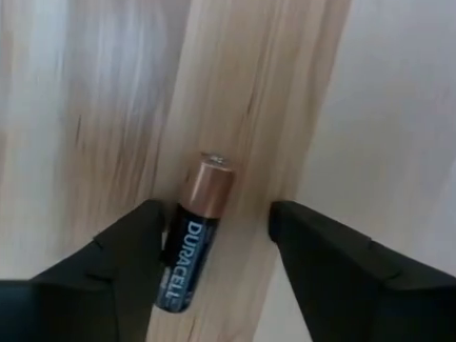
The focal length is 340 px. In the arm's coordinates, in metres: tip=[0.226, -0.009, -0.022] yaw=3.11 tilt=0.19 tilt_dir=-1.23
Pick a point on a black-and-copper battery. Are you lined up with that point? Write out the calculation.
Black-and-copper battery: pixel (191, 246)
Spot straight below the gripper: (219, 215)
Offset right in the picture ≈ -0.007 m
Offset up in the picture ≈ 0.000 m
Picture right, in the arm's axes = (cos(yaw), sin(yaw)) = (cos(3.11), sin(3.11)) = (-1.000, 0.032)
Picture up, in the arm's axes = (-sin(yaw), cos(yaw)) = (-0.032, -1.000)
Move = offset right × picture right + offset up × picture up = -0.007 × (-1.000, 0.032) + 0.000 × (-0.032, -1.000) = (0.007, 0.000) m
New position = tip + move = (0.226, -0.009) + (0.007, 0.000) = (0.233, -0.009) m
Distance to move = √(0.007² + 0.000²) = 0.007 m
Lined up (within 0.02 m)? 0.007 < 0.02, so yes
